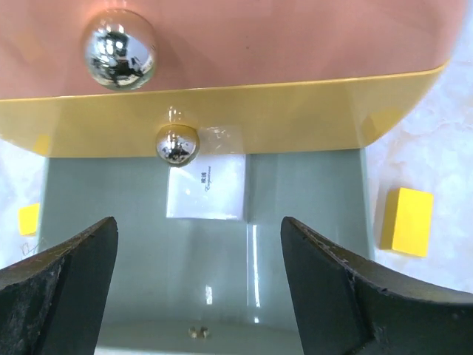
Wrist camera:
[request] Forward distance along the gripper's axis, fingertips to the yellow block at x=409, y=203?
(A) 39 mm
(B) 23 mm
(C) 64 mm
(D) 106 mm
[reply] C
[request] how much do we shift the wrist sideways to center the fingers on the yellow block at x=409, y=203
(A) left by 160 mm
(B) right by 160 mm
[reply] B
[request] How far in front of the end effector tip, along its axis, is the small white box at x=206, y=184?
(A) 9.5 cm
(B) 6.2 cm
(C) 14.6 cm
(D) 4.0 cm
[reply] B
